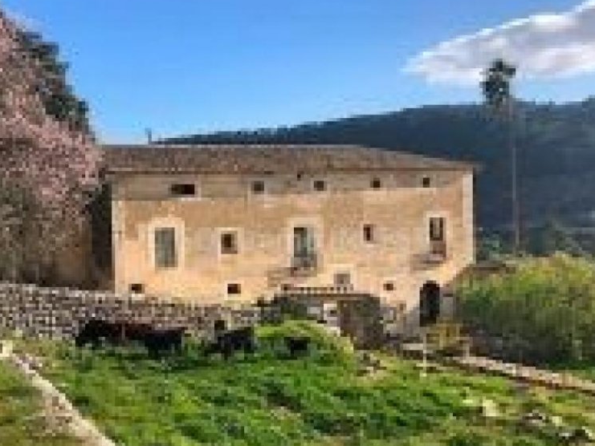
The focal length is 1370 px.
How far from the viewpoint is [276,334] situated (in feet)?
94.8

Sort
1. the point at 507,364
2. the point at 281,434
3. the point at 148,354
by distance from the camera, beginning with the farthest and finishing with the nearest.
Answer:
the point at 507,364 > the point at 148,354 > the point at 281,434

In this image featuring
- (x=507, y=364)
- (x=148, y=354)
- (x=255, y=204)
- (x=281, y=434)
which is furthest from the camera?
(x=255, y=204)

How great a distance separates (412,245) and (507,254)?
28.7 metres

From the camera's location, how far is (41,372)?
79.5 ft

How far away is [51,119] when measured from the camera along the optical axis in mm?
39554

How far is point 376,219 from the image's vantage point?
162 feet

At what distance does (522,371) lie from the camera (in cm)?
3033

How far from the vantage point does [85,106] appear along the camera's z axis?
4537cm

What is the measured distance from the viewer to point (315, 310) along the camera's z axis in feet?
115

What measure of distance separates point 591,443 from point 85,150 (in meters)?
21.6

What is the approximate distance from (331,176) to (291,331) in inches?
776

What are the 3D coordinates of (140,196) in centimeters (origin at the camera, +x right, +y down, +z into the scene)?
(-511, -85, 4458)

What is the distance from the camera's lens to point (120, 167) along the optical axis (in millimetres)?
44022

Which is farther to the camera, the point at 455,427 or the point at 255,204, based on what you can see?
the point at 255,204

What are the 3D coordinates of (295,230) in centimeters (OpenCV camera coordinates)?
(-8, 26, 4744)

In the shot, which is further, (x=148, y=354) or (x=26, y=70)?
(x=26, y=70)

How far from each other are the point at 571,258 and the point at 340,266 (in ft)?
29.6

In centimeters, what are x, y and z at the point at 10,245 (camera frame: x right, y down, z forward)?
(-705, 56, 3351)

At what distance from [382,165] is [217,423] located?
95.2ft

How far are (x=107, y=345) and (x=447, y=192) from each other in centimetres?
2560

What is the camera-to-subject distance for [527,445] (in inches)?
875

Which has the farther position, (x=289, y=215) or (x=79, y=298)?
(x=289, y=215)
